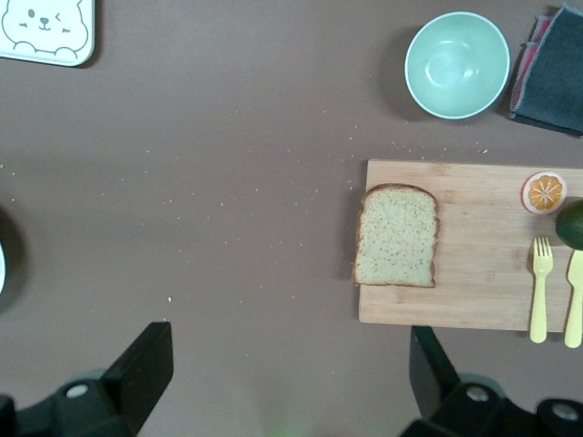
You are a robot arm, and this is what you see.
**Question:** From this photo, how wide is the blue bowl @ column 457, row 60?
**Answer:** Something like 117 mm.

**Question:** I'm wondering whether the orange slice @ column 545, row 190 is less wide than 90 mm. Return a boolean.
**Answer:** true

